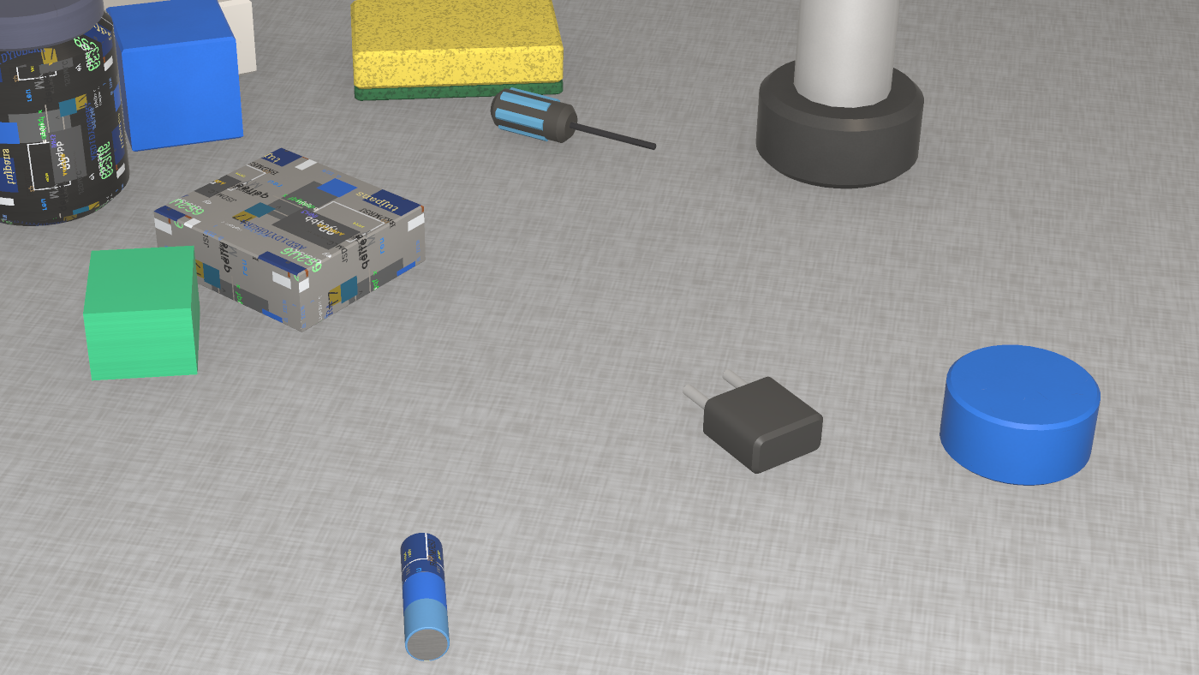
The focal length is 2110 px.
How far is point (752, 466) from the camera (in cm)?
76.7
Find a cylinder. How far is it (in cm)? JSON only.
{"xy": [1019, 415], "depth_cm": 75.9}
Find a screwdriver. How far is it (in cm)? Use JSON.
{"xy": [545, 118], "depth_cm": 98.1}
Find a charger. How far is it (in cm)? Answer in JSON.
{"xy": [759, 422], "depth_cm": 76.9}
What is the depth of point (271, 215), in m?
0.871
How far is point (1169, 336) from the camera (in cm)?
85.7
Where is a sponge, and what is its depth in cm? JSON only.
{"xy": [454, 48], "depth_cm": 101.8}
